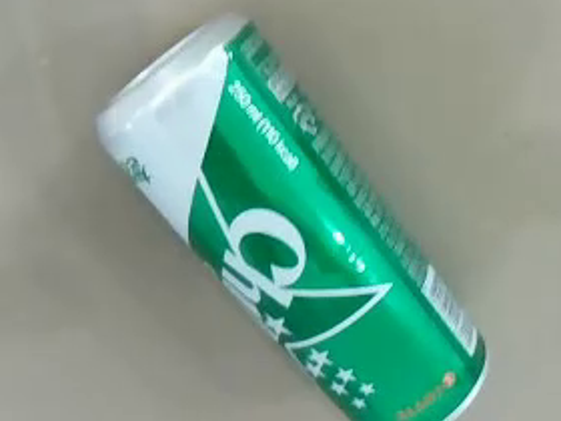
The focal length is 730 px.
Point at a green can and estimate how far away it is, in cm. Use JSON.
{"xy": [293, 265], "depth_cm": 19.1}
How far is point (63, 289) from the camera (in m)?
0.234
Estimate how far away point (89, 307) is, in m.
0.238
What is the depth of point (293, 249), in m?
0.189
